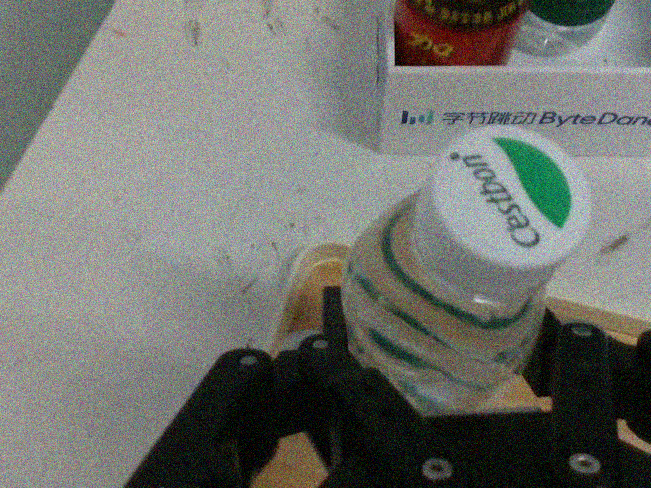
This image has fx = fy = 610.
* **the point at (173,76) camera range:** 399mm
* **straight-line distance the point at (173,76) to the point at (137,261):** 127mm
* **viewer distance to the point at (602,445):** 99mm
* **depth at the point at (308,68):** 398mm
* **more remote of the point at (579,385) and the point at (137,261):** The point at (137,261)
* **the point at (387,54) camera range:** 308mm
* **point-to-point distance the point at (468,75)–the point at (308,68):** 129mm
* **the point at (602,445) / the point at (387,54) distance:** 246mm
